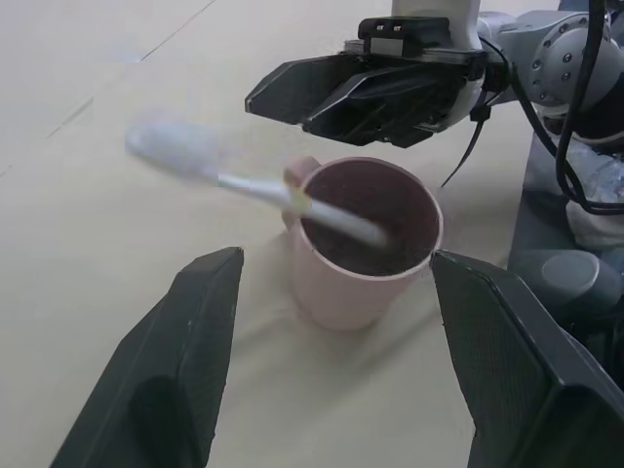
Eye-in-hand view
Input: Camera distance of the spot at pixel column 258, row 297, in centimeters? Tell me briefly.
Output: Roughly 27.8 centimetres from the viewpoint.
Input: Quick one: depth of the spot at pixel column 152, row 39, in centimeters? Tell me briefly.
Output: Roughly 41.5 centimetres from the viewpoint.
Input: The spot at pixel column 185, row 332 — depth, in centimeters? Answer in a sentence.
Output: That's 6.4 centimetres.
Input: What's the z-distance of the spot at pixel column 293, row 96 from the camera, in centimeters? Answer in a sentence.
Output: It's 18.7 centimetres away.
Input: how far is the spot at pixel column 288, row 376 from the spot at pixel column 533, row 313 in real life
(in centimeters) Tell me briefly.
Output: About 21.1 centimetres, straight-line.
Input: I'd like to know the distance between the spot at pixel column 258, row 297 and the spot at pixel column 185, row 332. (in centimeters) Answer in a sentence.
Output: They're about 21.7 centimetres apart.
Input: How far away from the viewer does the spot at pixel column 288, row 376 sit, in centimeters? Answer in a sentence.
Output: The spot at pixel column 288, row 376 sits about 25.5 centimetres away.
